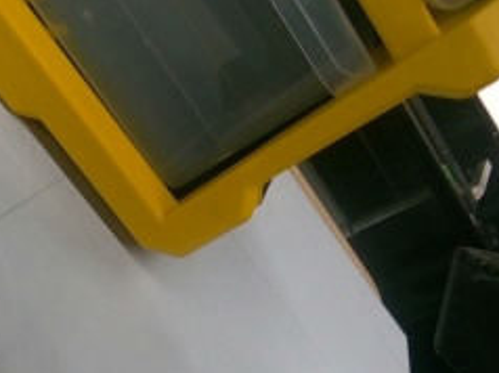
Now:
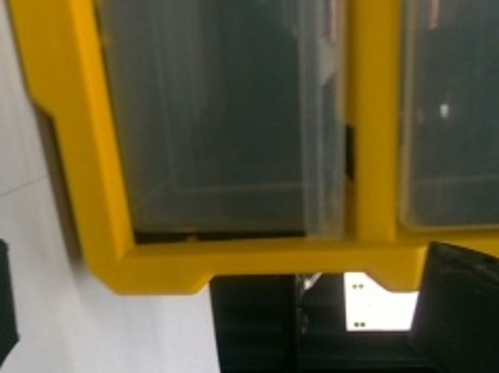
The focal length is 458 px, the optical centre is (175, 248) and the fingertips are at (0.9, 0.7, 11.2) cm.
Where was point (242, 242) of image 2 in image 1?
[273, 136]
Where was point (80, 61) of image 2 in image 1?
[34, 58]
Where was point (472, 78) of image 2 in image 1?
out of view
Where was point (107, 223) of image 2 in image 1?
[134, 191]
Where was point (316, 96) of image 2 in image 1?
out of view
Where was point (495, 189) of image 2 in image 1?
out of view
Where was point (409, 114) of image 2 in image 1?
out of view
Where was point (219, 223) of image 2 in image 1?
[252, 134]
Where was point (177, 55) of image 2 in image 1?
out of view
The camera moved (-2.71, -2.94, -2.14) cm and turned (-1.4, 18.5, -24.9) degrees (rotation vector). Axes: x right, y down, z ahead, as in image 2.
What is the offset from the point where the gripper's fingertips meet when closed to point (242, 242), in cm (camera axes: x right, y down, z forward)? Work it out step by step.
In image 1: (273, 136)
Lens distortion: small
With the camera's turn undone = (273, 136) rotated by (1.4, -18.5, 24.9) degrees = (168, 147)
Disparity in y = 147 − 242 = -95 px
Pixels from centre = 147 − 248 = -101 px
Depth = (focal length × move down − pixels from centre × move ahead) / disparity = (458 × (-2.94) − (-101) × (-2.14)) / (-95) = (-1346.52 − 216.14) / (-95) = -1562.66 / (-95) = 16.4 cm
Right of the camera = (x − centre x) × depth / focal length = (242 − 175) × 16.4 / 458 = 2.4 cm
Down from the camera = (y − centre y) × depth / focal length = (242 − 248) × 16.4 / 458 = -0.2 cm
Offset = (right, down, depth) − fingertips = (2.4, -0.2, 16.4) − (0.9, 0.7, 11.2) = (1.5, -0.9, 5.2) cm
Between the fingers? no
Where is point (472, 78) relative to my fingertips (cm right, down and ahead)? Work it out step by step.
In image 1: out of view, so can't triangulate
Depth by eye ≈ 13.0 cm
Right of the camera ≈ 8.6 cm
Down from the camera ≈ -4.9 cm
Offset = (right, down, depth) − fingertips = (8.6, -4.9, 13.0) − (0.9, 0.7, 11.2) = (7.7, -5.6, 1.8) cm
Between the fingers? no
